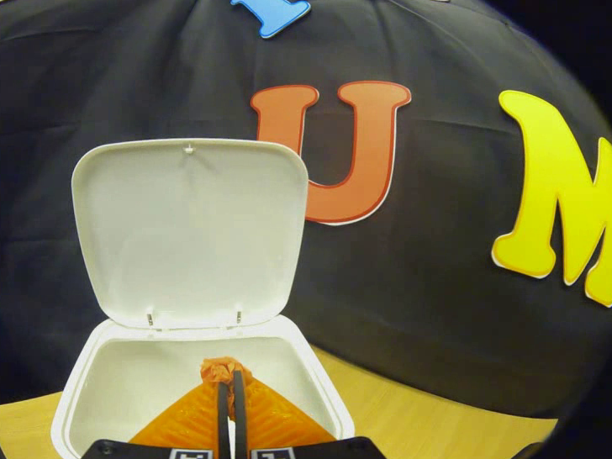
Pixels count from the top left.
Q1. Distance of the spot at pixel (351, 145) from the lens?
A1. Looks like 17.1 inches.

Q2. Please tell me the depth of the spot at pixel (350, 301) as seen from the camera.
A2. Depth: 18.7 inches.

Q3. distance the spot at pixel (85, 134) and the spot at pixel (193, 283)
A3. Around 25.5 inches.

Q4. is the camera less than 38 inches away from the spot at pixel (113, 92)
Write 1 for yes and 0 for no.
A4. 1

Q5. Measure the spot at pixel (157, 250) to the spot at pixel (113, 92), straight line.
A5. Looks like 25.5 inches.

